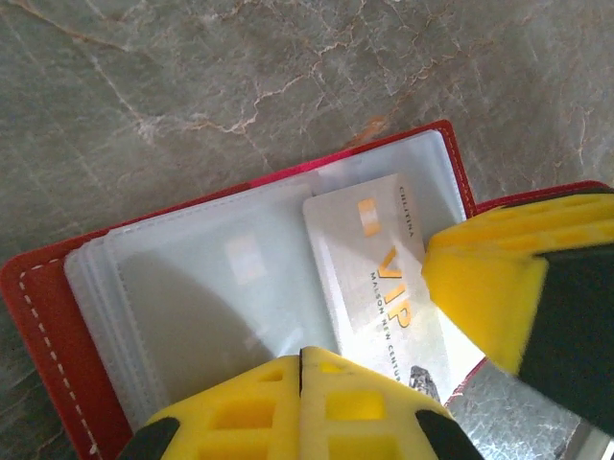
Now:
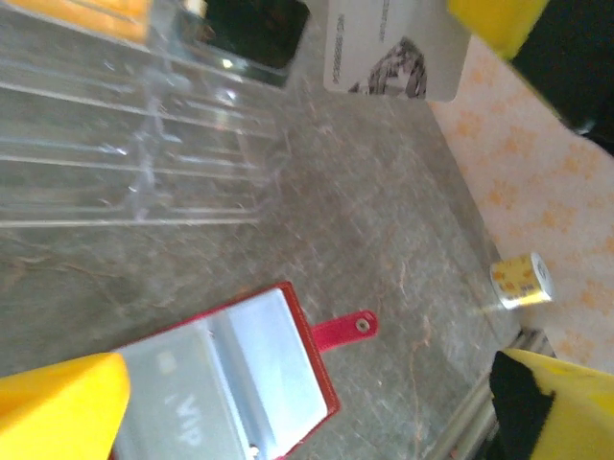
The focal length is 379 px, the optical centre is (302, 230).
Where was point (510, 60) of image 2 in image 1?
moved
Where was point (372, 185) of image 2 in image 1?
out of view
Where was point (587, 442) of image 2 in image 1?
on the gripper
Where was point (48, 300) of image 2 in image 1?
out of view
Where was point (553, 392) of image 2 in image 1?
on the gripper
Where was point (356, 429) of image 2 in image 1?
hidden
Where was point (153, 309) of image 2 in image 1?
[216, 137]
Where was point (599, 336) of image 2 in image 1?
out of view
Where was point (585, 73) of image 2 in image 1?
moved
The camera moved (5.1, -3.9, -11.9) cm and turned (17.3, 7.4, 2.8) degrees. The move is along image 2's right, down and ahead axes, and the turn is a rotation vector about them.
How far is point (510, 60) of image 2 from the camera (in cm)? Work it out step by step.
Match in image 1: it moved, so can't triangulate
Depth by eye: about 11.8 cm
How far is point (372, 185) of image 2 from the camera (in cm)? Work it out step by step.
Match in image 1: out of view, so can't triangulate
Depth by eye: about 44.6 cm
